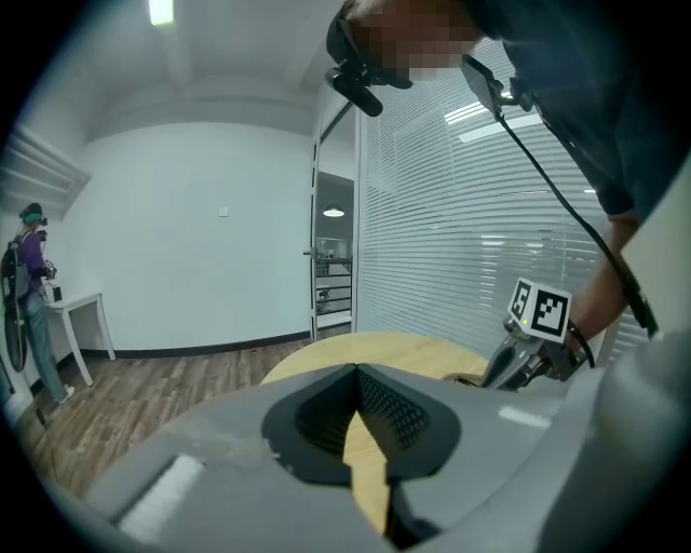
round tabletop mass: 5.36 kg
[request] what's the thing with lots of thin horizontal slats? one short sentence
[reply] It's a set of window blinds.
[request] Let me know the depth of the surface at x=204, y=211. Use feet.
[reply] ~3.9 feet.
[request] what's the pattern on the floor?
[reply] wood plank grain
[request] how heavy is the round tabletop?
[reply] 5.36 kg
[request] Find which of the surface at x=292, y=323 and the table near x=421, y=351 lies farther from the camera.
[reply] The surface at x=292, y=323.
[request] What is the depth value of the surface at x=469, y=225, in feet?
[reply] ~1.5 feet.
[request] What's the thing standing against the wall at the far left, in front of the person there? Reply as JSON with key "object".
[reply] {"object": "white table"}
